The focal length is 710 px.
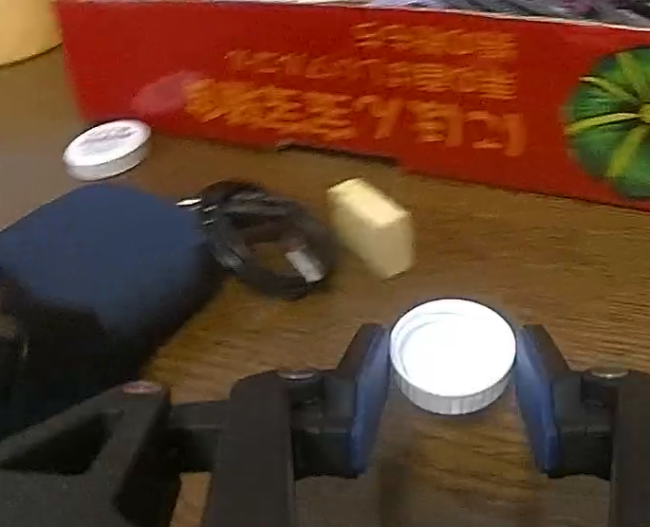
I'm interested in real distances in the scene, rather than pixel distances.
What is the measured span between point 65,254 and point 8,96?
0.262 metres

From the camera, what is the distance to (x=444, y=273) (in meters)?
0.226

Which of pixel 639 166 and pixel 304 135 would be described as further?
pixel 304 135

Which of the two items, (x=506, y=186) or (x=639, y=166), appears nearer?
(x=639, y=166)

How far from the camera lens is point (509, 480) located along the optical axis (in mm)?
161

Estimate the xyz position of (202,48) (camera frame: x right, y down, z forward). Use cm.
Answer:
(-5.4, -8.8, 28.7)

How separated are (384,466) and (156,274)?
90 millimetres

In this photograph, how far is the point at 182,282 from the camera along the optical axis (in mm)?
218

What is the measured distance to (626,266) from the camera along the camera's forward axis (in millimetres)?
214

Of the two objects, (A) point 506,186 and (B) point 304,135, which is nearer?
(A) point 506,186

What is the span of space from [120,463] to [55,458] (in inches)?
0.50

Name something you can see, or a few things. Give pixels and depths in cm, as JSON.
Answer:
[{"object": "small round white-lidded jar", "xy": [454, 356], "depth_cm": 14.1}]

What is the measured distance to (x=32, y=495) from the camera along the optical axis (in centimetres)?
6.7

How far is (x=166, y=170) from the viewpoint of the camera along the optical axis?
30.7 cm

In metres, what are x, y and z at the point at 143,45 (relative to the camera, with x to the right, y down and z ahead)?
(-0.084, -0.095, 0.303)

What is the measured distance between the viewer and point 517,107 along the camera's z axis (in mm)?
233

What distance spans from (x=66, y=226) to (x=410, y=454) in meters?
0.132

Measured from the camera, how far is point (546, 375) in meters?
0.108
